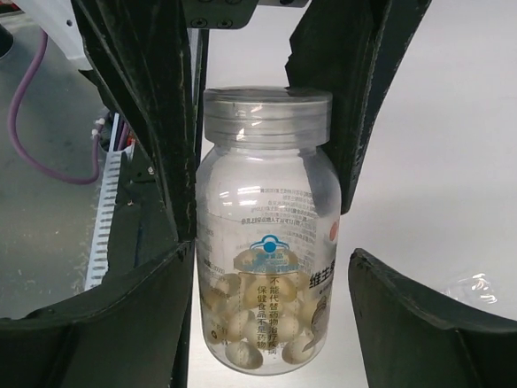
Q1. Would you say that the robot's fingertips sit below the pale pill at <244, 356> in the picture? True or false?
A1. false

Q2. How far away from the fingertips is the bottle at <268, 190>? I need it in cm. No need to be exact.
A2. 6 cm

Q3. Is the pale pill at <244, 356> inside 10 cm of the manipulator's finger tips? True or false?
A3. true

